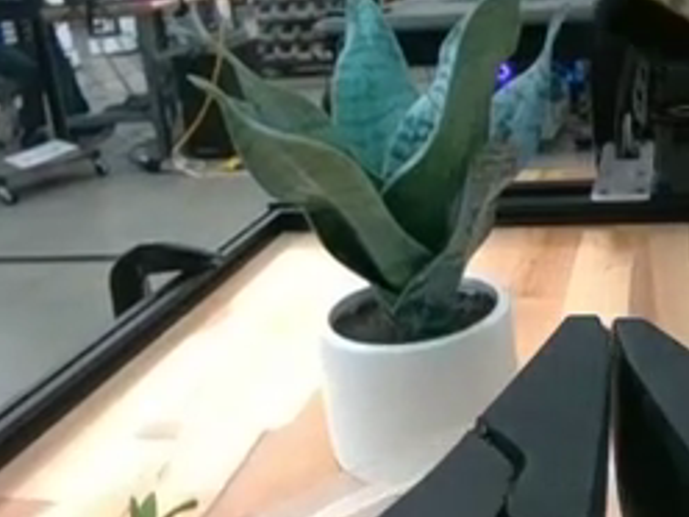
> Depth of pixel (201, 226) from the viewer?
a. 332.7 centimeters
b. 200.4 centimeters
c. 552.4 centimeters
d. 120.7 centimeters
a. 332.7 centimeters
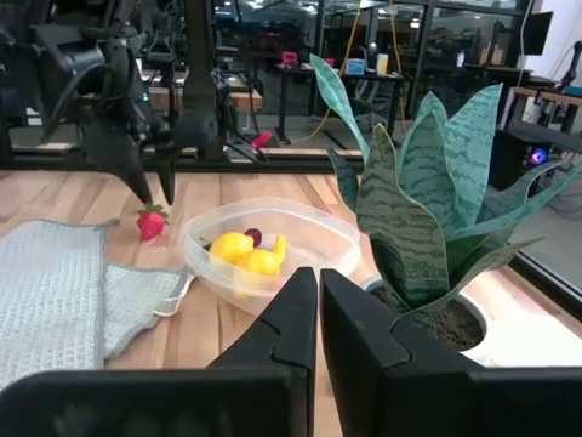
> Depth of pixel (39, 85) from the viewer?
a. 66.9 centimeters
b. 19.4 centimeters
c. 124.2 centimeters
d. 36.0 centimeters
d. 36.0 centimeters
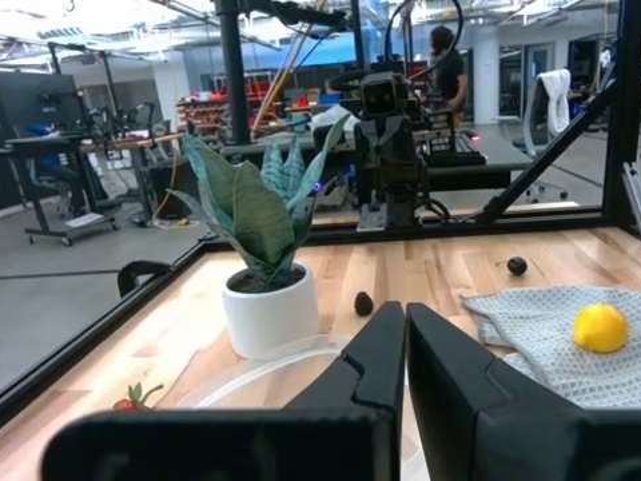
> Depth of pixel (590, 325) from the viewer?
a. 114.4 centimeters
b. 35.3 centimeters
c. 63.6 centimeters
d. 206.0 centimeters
b. 35.3 centimeters
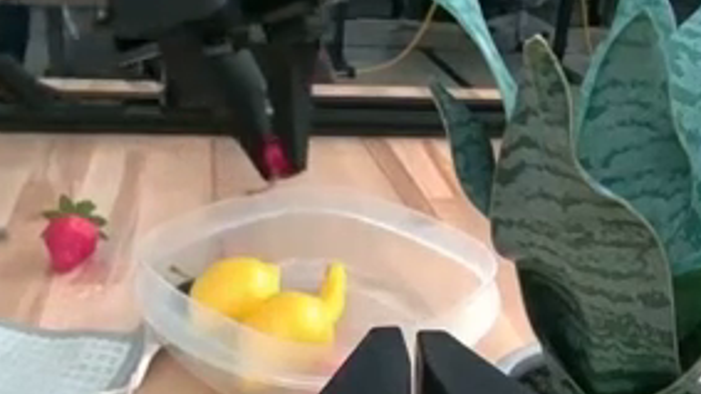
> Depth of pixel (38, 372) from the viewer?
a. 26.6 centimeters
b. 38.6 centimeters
b. 38.6 centimeters
